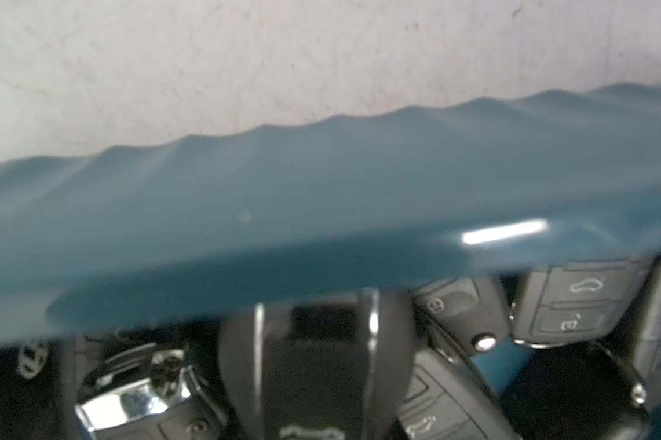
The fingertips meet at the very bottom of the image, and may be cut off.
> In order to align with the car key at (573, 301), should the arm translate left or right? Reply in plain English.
In this image, the car key at (573, 301) sits on the gripper's right.
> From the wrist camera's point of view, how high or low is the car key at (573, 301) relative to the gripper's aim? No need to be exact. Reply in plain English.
Aligning the fingers with the car key at (573, 301), as seen in the wrist camera, takes a vertical move of 1 in up.
